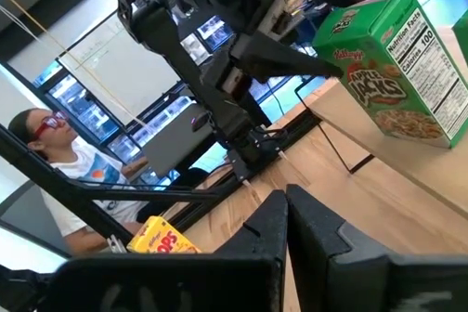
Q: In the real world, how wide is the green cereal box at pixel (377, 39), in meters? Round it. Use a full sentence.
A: A grasp on the green cereal box at pixel (377, 39) requires a jaw opening of about 0.07 meters.
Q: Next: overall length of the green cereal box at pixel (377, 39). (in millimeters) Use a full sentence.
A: Measured along its longest side, the green cereal box at pixel (377, 39) is about 131 millimeters.
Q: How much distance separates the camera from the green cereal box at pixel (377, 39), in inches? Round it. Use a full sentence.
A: The distance from the camera to the green cereal box at pixel (377, 39) is 7 inches.
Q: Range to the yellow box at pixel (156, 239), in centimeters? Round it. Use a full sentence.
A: The yellow box at pixel (156, 239) lies at roughly 55 centimeters from the camera.
